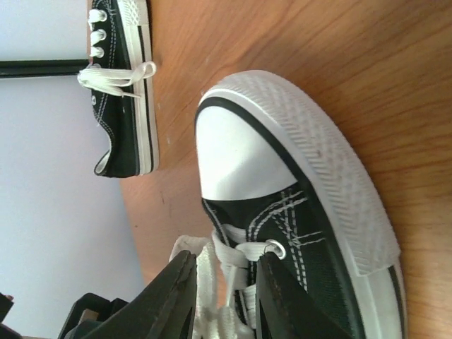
### How far away does the shoe at [287, 191] sit from the point where this was shot (metres)?
About 0.101 metres.

### For the shoe at [287, 191], what's the left/right correction for the gripper (metres)?
Right by 0.021 metres.

### The shoe at [287, 191] - up or down from the gripper axis in the wrist image?
Up.

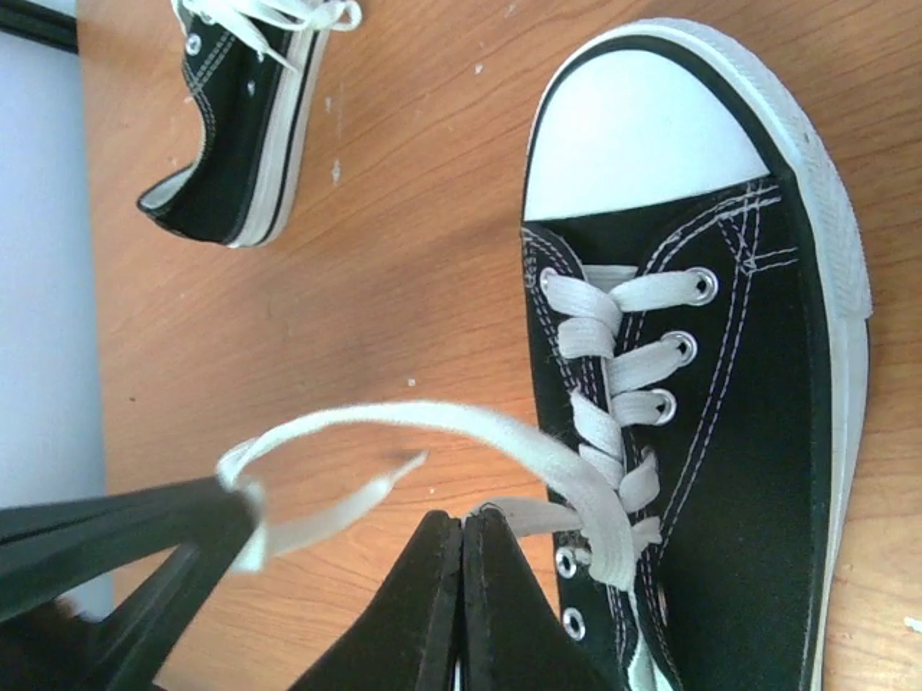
### How far away does the shoe at [699, 294] sit from the point where this was shot (metres)?
About 0.141 metres.

### For the shoe at [699, 294], what's the left/right correction for the gripper (metres)?
Right by 0.057 metres.

### The shoe at [699, 294] - up or down from the gripper axis in the wrist image?
Up.

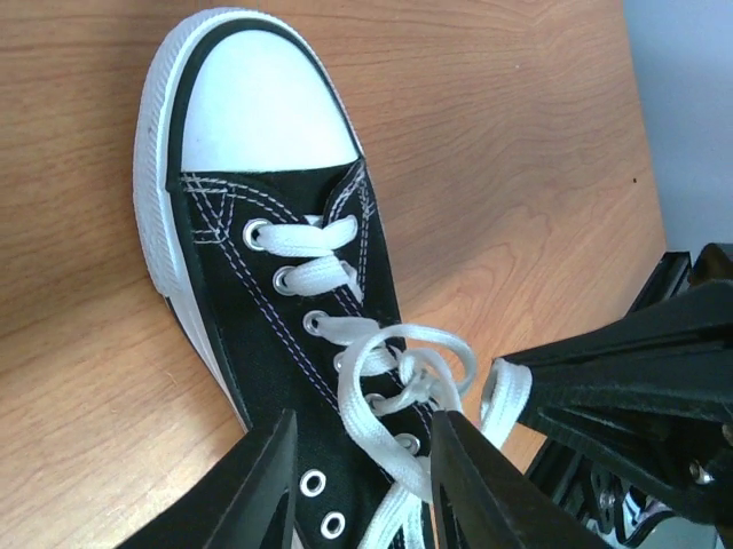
### How far away does the shoe at [258, 214] sit from the point where this was shot (metres)?
About 0.130 metres.

### For the shoe at [258, 214], what's the left/right correction for the gripper (metres)?
Left by 0.031 metres.

### The shoe at [258, 214] - up or down from the gripper axis in the wrist image?
Up.

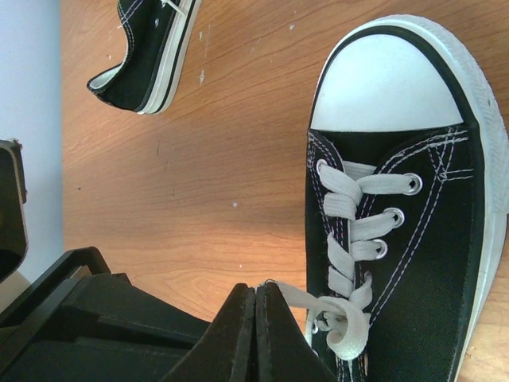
### How far away does the shoe at [140, 85] sit from the point where this was shot (metres)?
About 0.294 metres.

### For the shoe at [140, 85], what's the left/right correction for the gripper (metres)?
Left by 0.114 metres.

### The shoe at [140, 85] - up or down from the gripper axis in the wrist image?
Up.

